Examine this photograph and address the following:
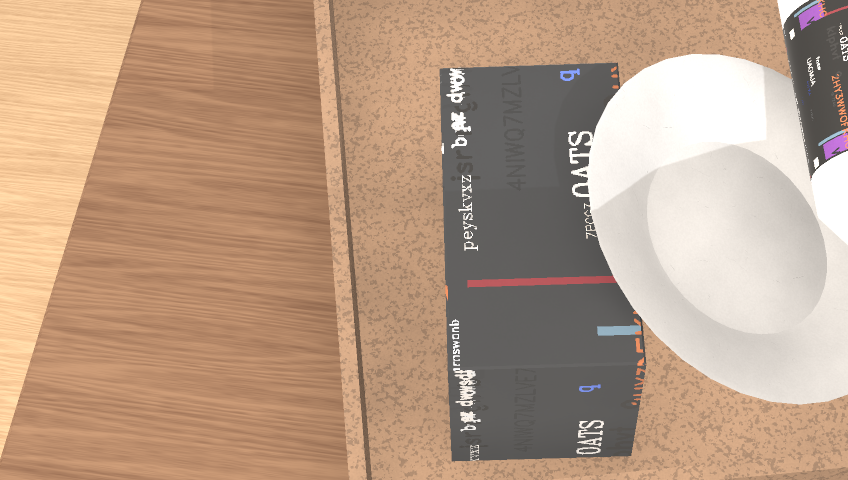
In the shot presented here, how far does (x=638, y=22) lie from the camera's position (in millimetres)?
773

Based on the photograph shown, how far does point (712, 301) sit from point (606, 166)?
0.06 metres

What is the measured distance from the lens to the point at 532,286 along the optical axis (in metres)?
0.61

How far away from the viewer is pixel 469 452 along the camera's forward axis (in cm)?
65.8

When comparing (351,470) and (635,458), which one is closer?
(351,470)

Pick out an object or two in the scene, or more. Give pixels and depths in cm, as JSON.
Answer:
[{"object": "box", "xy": [532, 270], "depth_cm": 61.9}]

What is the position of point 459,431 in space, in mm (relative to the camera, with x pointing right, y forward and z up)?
(13, 642, -71)

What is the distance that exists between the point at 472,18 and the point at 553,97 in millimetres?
130

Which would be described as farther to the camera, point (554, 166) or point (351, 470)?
point (554, 166)

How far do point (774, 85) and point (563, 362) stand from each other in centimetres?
15.6

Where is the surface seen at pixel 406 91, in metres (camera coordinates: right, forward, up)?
(-0.008, 0.758, 0.065)

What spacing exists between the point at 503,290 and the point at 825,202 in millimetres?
123

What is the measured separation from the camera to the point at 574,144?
64.7cm

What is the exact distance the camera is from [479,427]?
0.64m

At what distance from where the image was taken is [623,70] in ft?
2.49

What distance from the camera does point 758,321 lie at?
0.64 metres

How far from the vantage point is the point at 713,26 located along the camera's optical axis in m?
0.77

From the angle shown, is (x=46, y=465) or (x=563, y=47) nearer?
(x=46, y=465)
